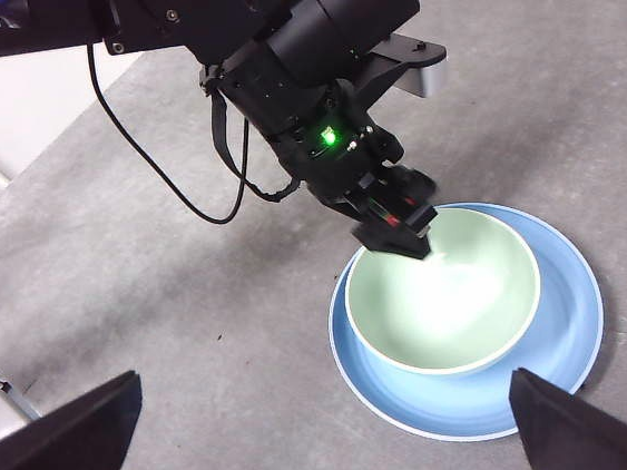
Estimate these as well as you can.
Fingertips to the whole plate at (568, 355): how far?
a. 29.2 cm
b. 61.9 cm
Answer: a.
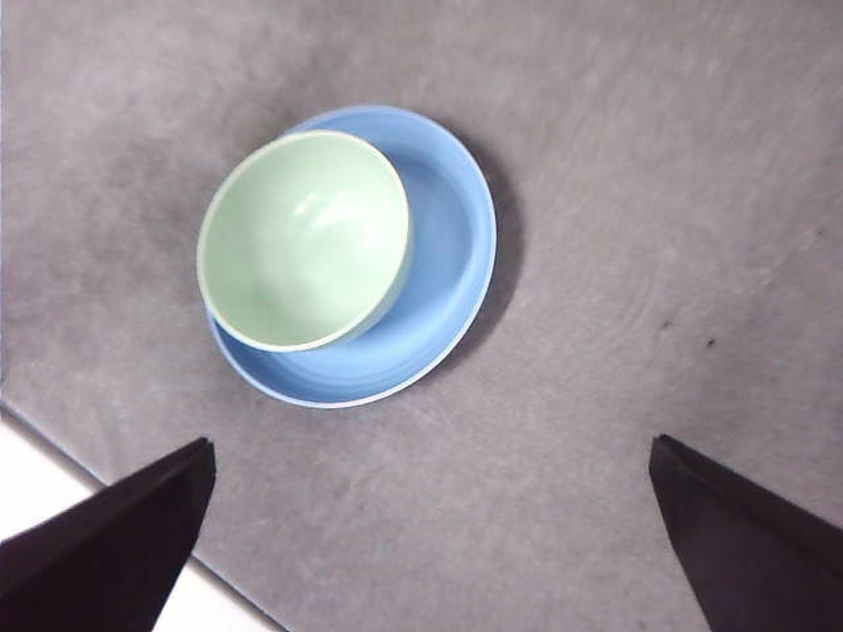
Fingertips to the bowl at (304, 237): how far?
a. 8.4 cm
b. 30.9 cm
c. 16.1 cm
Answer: b.
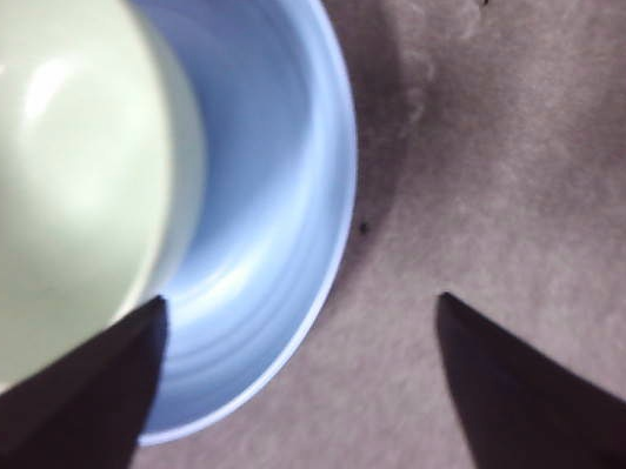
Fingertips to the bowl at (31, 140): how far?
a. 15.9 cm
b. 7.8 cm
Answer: a.
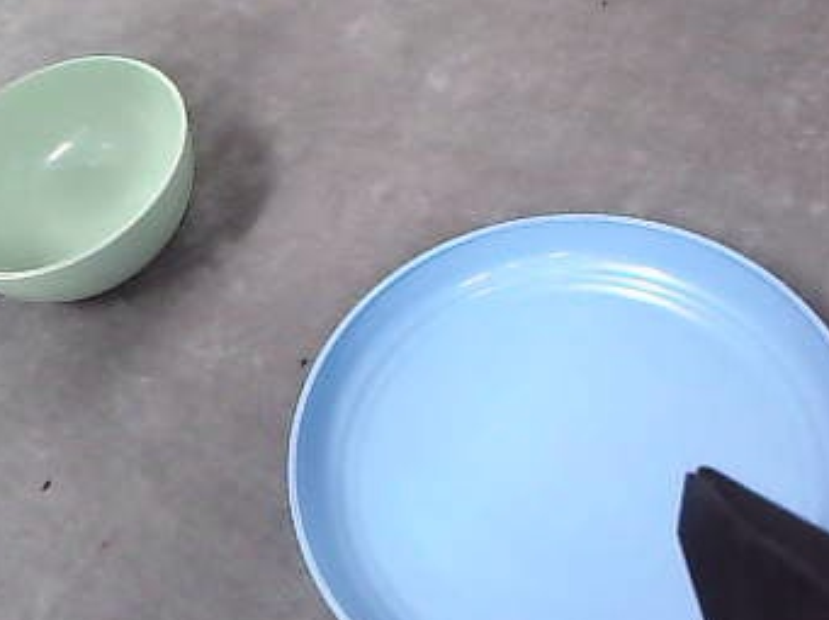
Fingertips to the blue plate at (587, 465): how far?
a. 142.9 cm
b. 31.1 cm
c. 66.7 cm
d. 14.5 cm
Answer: b.
